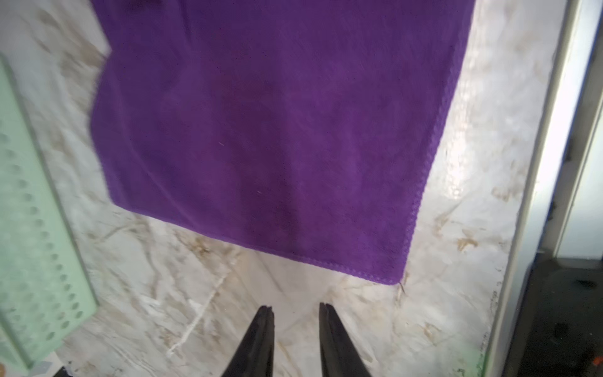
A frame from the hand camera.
- From which side should air be blown at the mint green basket at (x=53, y=305) to move it toward the photo's middle, right or left?
- Left.
- Compared with the spot now at the image centre, does the mint green basket at (x=53, y=305) slip out of the picture earlier or later when the camera turns left?
- Later.
